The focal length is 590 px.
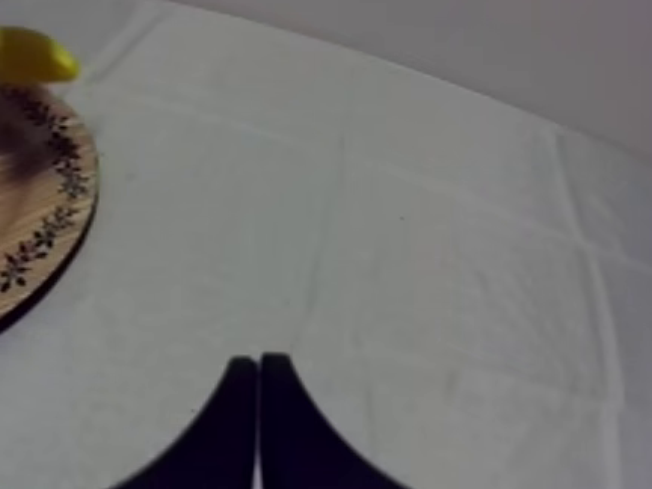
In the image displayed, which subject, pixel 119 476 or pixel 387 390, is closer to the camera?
pixel 119 476

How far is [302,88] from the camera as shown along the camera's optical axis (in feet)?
1.744

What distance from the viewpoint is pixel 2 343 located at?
26.8cm

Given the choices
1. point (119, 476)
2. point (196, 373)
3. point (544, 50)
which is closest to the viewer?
point (119, 476)

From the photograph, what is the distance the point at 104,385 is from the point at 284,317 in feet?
0.368

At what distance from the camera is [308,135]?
47.8cm

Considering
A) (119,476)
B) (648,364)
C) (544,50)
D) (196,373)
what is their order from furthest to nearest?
(544,50) > (648,364) > (196,373) > (119,476)

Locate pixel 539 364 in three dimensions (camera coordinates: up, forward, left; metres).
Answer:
(-0.080, 0.369, -0.143)

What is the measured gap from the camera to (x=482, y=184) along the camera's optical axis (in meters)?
0.501

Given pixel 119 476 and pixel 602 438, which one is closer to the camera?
pixel 119 476

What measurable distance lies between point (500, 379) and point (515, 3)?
413mm

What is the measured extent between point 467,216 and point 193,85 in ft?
0.844

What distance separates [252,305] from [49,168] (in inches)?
6.56

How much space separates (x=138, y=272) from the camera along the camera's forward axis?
1.090ft

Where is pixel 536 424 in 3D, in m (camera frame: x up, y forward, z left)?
(-0.110, 0.332, -0.130)

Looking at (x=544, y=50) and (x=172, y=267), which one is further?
(x=544, y=50)

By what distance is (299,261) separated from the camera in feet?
1.224

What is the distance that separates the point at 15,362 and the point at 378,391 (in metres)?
0.195

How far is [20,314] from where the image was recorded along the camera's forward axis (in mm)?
284

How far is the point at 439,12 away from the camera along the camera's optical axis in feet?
1.916

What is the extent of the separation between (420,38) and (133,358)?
1.538 ft

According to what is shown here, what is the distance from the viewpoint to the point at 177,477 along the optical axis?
0.072m

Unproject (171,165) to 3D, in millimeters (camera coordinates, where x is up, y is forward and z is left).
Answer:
(57, 408, 110)
